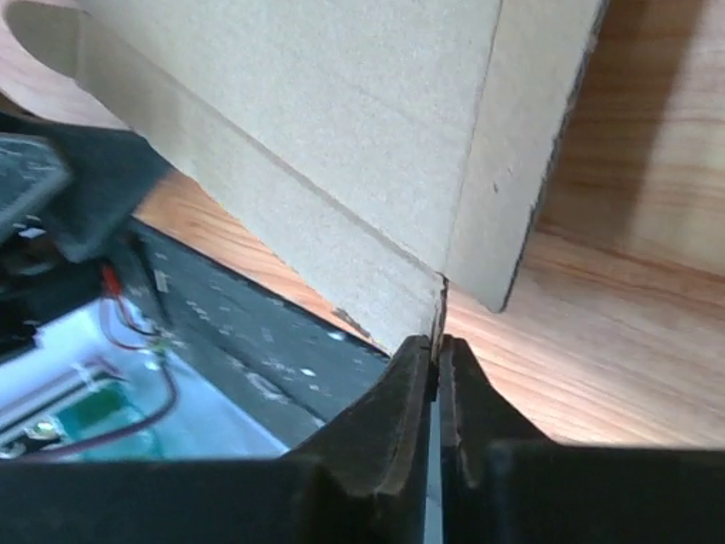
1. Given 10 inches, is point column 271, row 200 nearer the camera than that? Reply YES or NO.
YES.
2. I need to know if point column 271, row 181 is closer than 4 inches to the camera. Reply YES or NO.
NO.
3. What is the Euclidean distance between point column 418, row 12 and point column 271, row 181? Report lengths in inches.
~3.7 inches.
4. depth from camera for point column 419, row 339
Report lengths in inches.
~5.5 inches.
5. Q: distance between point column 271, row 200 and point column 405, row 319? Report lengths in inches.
~2.6 inches.
